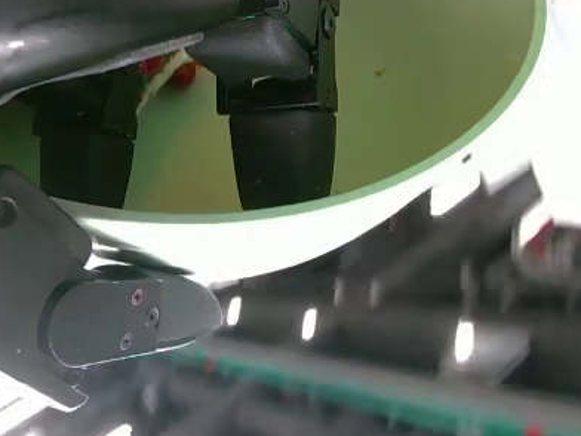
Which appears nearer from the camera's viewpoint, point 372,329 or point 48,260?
point 48,260

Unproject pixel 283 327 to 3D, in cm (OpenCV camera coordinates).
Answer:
(-7.0, 102.4, 558.1)

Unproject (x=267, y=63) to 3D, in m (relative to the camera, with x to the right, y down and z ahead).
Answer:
(-0.005, -0.033, 0.120)

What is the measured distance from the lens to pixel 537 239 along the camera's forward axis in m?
5.014

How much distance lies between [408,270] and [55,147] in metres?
5.441

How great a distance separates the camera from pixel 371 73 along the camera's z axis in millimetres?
212

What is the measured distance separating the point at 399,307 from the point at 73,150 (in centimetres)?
510.9

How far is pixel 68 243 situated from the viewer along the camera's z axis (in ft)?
0.323

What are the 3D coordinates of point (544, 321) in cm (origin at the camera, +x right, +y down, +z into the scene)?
(177.4, 71.5, 421.2)

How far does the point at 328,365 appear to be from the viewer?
457.3cm

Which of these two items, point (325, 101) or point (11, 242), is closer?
point (11, 242)

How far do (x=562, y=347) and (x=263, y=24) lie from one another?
435.9 cm

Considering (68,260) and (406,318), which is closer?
(68,260)

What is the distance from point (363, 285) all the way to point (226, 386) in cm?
155.5

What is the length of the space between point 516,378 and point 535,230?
5.262 ft

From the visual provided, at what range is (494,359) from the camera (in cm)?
408.7

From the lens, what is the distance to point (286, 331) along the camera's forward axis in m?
5.503

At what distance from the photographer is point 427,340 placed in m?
4.673

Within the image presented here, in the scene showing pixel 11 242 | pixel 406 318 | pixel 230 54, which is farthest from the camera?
pixel 406 318

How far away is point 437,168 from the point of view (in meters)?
0.123

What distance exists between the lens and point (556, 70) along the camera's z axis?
4.011 feet

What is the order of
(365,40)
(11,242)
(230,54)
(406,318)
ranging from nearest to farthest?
(11,242) → (230,54) → (365,40) → (406,318)

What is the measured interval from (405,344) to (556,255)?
4.600 feet
